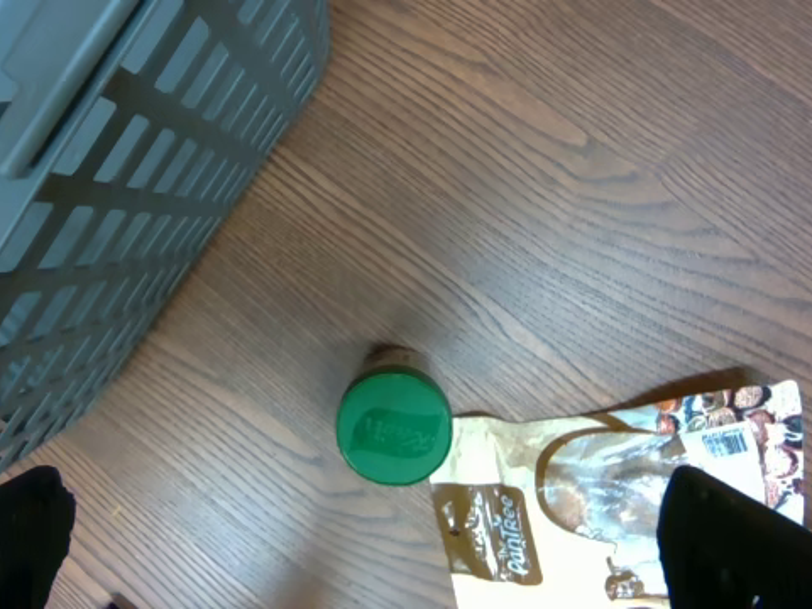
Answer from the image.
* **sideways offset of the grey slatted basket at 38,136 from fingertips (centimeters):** left: 7.5
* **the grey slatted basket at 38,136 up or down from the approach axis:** up
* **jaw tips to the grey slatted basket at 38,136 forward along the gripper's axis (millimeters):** 70
